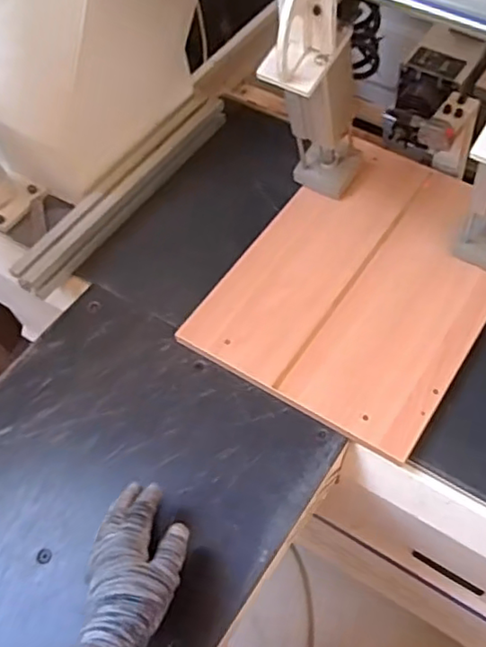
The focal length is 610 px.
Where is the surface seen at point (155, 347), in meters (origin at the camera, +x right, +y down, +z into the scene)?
(-0.104, 0.032, 0.779)

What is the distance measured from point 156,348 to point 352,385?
0.249m

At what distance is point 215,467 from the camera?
0.681 meters

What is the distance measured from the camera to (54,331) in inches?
31.91

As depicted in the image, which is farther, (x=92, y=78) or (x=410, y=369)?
(x=92, y=78)

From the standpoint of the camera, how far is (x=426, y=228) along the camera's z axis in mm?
821

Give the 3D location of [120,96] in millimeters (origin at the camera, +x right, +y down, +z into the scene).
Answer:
(-156, -298, 859)

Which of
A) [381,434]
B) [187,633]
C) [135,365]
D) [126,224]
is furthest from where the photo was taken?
[126,224]

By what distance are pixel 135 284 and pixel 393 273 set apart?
0.340 m

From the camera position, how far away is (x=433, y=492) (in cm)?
64.1

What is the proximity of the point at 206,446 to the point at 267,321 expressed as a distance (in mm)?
171

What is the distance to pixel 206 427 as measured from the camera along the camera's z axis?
70.7 centimetres

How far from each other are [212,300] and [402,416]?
0.931 ft

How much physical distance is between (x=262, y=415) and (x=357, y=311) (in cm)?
18.2

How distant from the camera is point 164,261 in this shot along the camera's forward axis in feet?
2.759

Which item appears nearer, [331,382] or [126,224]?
[331,382]

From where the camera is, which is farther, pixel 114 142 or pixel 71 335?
pixel 114 142

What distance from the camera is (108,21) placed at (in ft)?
2.590

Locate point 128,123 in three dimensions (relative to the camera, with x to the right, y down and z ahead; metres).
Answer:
(-0.152, -0.272, 0.888)

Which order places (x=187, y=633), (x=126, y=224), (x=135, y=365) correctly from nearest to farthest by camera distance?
1. (x=187, y=633)
2. (x=135, y=365)
3. (x=126, y=224)

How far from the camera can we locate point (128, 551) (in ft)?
1.818

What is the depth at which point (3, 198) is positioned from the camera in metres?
0.932

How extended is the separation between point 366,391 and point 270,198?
0.332 meters
